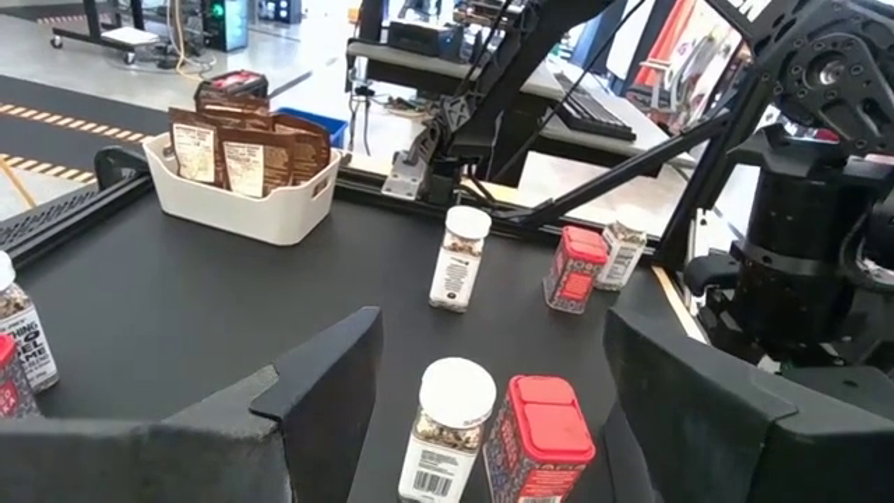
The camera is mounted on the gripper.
Operator: What width must the gripper clear to close on the white-lidded jar at (467, 231)?
a: 0.5 inches b: 1.0 inches c: 1.7 inches
Robot: c
Operator: How long is the red lid at (556, 442) please?
a: 4.6 inches b: 2.5 inches
Robot: b
Operator: Okay, and how long is the white-lidded jar at (467, 231)?
a: 1.2 inches b: 2.4 inches c: 4.4 inches
Robot: c
Operator: What is the distance between the white-lidded jar at (467, 231) and the red lid at (556, 442), measured point to point?
a: 5.3 inches b: 8.9 inches
Robot: b
